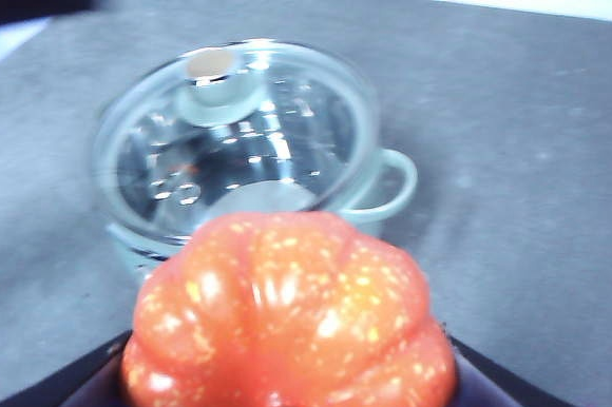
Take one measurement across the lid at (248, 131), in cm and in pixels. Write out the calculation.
Actual size: about 24.1 cm
Edges: (93, 171), (373, 99)
Apparent size = sqrt((373 - 93)^2 + (171 - 99)^2) = 289 px
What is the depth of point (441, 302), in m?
0.425
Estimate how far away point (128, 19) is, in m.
0.836
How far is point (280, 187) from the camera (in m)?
0.522
